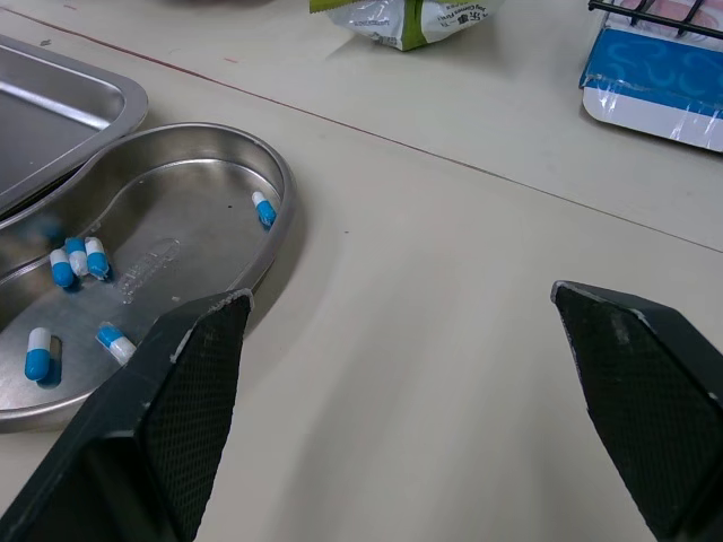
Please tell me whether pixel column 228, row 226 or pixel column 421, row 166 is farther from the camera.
Pixel column 421, row 166.
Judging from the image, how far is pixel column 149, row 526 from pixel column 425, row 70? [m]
0.35 meters.
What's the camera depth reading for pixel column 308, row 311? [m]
0.19 meters.
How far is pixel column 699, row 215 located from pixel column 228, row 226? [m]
0.26 meters.
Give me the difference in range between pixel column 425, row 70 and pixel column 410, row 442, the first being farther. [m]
0.18 meters.
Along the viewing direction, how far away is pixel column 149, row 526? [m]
0.06 meters.
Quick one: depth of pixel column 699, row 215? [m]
0.24 meters.
